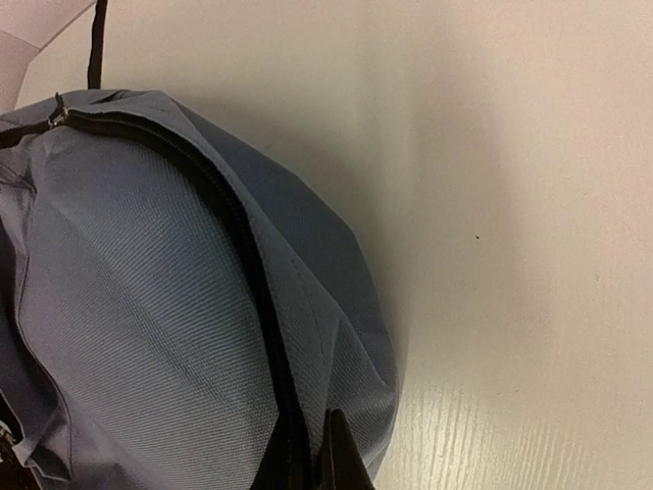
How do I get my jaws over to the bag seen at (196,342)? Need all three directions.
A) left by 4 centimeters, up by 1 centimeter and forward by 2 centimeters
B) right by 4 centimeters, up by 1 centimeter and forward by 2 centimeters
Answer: A
